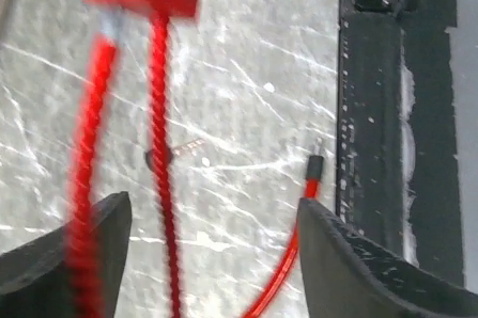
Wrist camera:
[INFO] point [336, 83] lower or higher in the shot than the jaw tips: higher
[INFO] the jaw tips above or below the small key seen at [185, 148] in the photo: below
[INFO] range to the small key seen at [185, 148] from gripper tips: 13.6in
